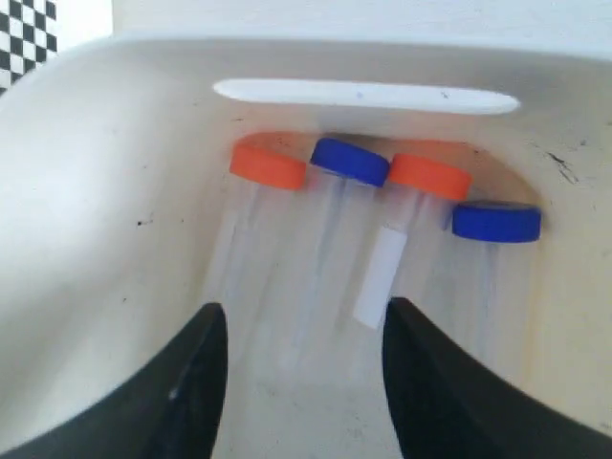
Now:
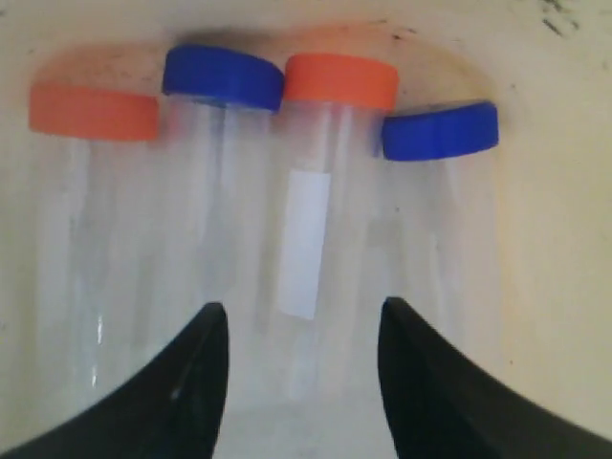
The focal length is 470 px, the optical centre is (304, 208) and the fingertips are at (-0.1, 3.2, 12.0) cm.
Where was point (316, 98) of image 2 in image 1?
[407, 184]
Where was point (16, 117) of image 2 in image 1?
[221, 161]
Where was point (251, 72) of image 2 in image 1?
[367, 161]
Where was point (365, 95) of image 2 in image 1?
[443, 188]
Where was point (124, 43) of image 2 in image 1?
[293, 130]
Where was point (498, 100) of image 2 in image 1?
[543, 209]
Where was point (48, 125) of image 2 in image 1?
[239, 171]
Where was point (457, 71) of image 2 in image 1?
[518, 182]
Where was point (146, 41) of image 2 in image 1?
[307, 131]
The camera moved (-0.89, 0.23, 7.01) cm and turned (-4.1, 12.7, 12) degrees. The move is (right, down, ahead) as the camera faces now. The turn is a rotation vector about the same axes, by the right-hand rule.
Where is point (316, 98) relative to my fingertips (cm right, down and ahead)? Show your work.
Match in image 1: (407, 184)
Lens distortion: small
Corrected for the turn = (407, 184) rotated by (4.1, -12.7, -12) degrees = (292, 141)
Parallax in y = 141 − 98 = 43 px
Pixels from centre = 141 − 208 = -67 px
Depth = (focal length × move down − pixels from centre × move ahead) ÷ parallax = (470 × 0.23 − (-67) × 7.01) ÷ 43 = (108.1 − (-469.67)) ÷ 43 = 577.77 ÷ 43 = 13.4 cm
Right of the camera = (x − centre x) × depth ÷ focal length = (316 − 304) × 13.4 ÷ 470 = 0.3 cm
Down from the camera = (y − centre y) × depth ÷ focal length = (98 − 208) × 13.4 ÷ 470 = -3.1 cm
Offset = (right, down, depth) − fingertips = (0.3, -3.1, 13.4) − (-0.1, 3.2, 12.0) = (0.4, -6.3, 1.4) cm
Between the fingers? no
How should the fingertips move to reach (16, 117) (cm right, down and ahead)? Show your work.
Match in image 1: (221, 161)
Lens distortion: small
Corrected for the turn = (221, 161) rotated by (4.1, -12.7, -12) degrees = (94, 154)
Parallax in x = 94 − 16 = 78 px
Pixels from centre = 94 − 304 = -210 px
Depth = (focal length × move right − pixels from centre × move ahead) ÷ parallax = (470 × (-0.89) − (-210) × 7.01) ÷ 78 = (-418.3 − (-1472.1)) ÷ 78 = 1053.8 ÷ 78 = 13.5 cm
Right of the camera = (x − centre x) × depth ÷ focal length = (16 − 304) × 13.5 ÷ 470 = -8.3 cm
Down from the camera = (y − centre y) × depth ÷ focal length = (117 − 208) × 13.5 ÷ 470 = -2.6 cm
Offset = (right, down, depth) − fingertips = (-8.3, -2.6, 13.5) − (-0.1, 3.2, 12.0) = (-8.2, -5.8, 1.5) cm
Between the fingers? no
